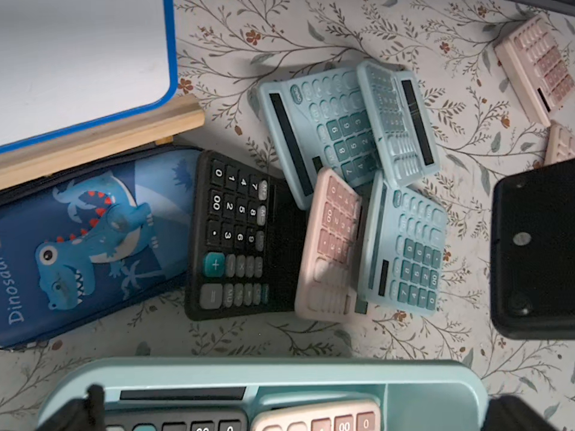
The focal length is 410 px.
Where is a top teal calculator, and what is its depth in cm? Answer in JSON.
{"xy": [386, 96], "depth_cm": 40.4}
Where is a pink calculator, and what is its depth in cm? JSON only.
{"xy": [330, 259], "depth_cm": 35.6}
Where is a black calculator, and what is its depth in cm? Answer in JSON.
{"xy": [246, 242], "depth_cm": 34.1}
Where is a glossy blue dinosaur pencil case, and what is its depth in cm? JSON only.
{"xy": [73, 244], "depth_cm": 30.2}
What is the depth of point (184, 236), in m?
0.34
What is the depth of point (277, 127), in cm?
37.3
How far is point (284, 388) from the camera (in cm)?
34.3
